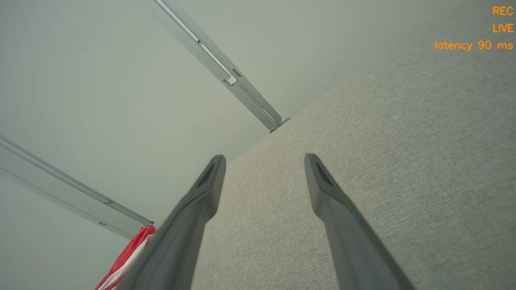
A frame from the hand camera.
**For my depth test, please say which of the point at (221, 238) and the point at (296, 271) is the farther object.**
point at (221, 238)

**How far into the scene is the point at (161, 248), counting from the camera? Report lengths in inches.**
2.4

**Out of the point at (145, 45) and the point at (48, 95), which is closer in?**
point at (145, 45)

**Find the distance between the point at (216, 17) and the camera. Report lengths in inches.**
21.4

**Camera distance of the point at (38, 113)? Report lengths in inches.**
29.0

